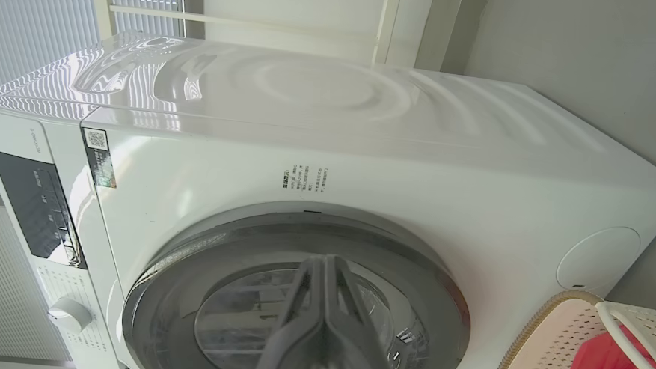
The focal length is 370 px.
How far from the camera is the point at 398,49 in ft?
4.419

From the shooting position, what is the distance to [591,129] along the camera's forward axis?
0.618m

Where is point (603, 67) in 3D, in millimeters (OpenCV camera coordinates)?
(455, -192, 646)

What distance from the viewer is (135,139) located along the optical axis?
370mm

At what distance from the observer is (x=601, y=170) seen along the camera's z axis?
449 millimetres

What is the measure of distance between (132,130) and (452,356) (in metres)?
0.504

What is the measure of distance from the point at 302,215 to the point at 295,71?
14.97 inches

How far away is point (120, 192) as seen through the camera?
0.397 meters

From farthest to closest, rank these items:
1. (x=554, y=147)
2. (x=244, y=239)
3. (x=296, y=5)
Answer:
(x=296, y=5) → (x=554, y=147) → (x=244, y=239)

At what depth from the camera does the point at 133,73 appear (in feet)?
1.726

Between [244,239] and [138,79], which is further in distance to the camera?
[138,79]

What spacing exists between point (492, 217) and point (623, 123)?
0.324 meters

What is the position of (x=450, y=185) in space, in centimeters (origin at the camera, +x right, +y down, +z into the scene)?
(13.4, 0.2, 41.4)

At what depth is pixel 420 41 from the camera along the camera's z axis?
133.5 cm

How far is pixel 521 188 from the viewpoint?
1.377 ft

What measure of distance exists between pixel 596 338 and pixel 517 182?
0.803 feet

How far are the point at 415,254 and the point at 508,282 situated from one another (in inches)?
6.70

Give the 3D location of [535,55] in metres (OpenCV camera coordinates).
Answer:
(0.438, -0.269, 0.831)

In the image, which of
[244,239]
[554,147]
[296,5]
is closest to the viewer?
[244,239]

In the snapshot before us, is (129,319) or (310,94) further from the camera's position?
(310,94)

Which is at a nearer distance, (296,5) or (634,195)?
(634,195)

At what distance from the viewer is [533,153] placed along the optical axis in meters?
0.470

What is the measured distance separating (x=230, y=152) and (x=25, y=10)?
1363 millimetres
